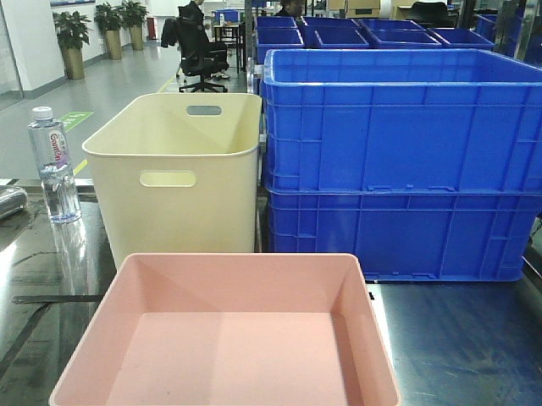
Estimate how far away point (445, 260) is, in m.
0.675
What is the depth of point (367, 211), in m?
0.631
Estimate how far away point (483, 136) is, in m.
0.582
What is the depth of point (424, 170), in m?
0.608
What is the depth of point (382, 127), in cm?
57.8
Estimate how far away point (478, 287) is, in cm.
67.7
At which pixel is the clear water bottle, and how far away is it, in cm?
(48, 137), 80.1 cm
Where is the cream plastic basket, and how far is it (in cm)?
(169, 176), 94.8 cm
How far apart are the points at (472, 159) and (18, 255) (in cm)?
78.4
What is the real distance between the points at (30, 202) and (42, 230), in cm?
13.6
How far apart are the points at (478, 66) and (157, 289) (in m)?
0.714
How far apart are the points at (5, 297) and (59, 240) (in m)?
0.174
